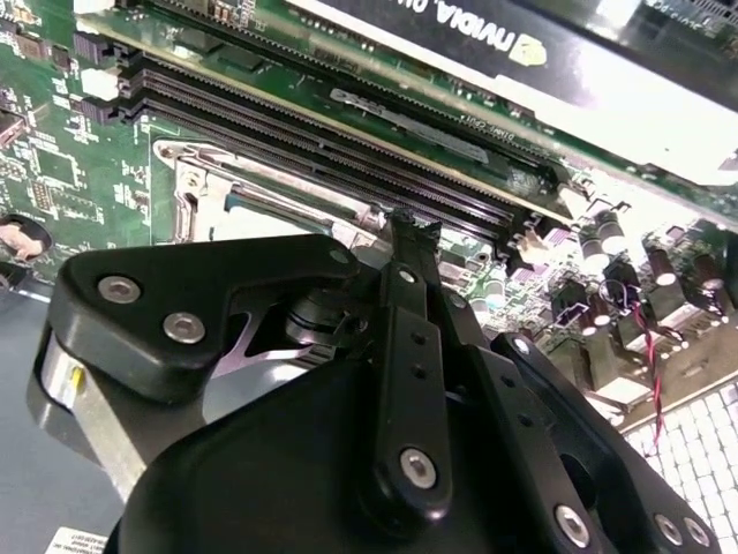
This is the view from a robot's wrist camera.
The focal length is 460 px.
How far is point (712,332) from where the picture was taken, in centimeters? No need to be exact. 17 centimeters
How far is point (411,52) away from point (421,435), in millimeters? 55 millimeters
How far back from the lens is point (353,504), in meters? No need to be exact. 0.06 meters
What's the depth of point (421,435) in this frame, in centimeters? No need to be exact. 7 centimeters
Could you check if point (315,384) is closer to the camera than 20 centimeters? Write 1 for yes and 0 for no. 1
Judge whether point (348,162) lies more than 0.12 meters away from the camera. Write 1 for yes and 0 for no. 1
